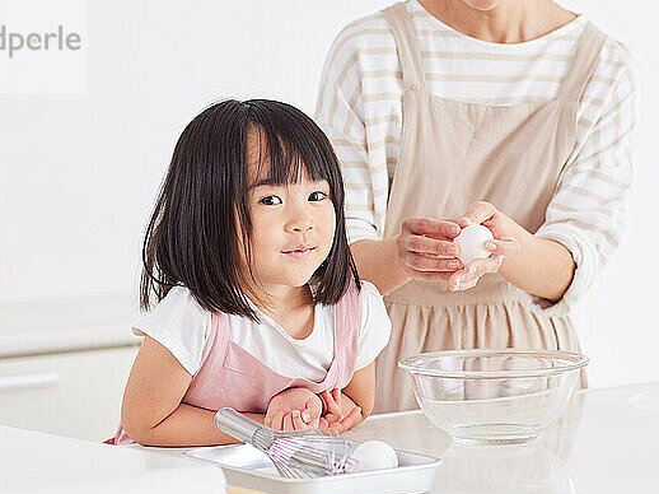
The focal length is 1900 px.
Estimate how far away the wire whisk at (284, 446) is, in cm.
196.3
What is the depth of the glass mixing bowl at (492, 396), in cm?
215.1
